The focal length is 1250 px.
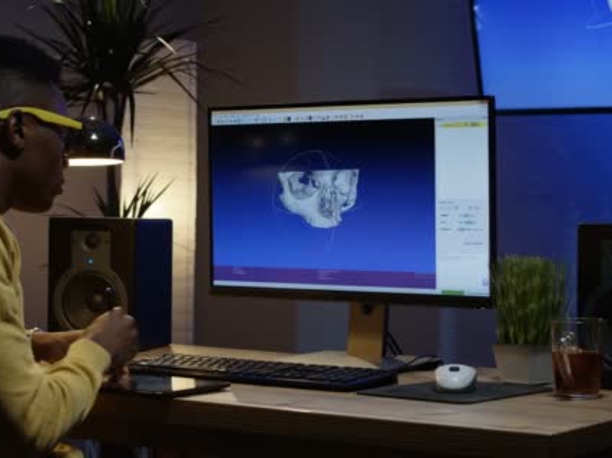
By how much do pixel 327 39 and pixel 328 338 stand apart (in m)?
1.03

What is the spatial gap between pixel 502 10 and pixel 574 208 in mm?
630

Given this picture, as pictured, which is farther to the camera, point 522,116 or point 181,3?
point 181,3

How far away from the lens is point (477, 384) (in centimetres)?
216

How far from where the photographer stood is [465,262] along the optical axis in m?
2.37

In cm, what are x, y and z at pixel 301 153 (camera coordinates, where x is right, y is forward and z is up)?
(-1, 256, 15)

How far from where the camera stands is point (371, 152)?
2.48 metres

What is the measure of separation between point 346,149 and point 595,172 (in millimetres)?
1463

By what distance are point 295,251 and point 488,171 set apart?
0.45 m

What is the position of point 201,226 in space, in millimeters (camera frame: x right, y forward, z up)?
(-383, 4570, 8)

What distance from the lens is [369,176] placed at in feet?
8.16

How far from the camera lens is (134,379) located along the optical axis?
2.19m

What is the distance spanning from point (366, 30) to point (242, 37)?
0.54 m

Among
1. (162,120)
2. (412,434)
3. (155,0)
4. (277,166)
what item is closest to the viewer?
(412,434)

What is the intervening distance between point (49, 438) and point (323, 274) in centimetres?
99

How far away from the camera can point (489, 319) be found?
396cm

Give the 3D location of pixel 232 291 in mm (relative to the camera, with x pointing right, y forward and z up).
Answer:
(-155, 2650, -132)

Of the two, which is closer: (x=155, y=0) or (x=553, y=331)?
(x=553, y=331)

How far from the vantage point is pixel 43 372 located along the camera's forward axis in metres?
1.67

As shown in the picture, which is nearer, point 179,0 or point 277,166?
point 277,166

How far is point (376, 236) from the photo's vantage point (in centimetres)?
248

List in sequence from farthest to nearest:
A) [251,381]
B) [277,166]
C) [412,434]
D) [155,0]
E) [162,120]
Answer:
[155,0] → [162,120] → [277,166] → [251,381] → [412,434]

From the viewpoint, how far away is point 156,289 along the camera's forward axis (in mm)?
2713
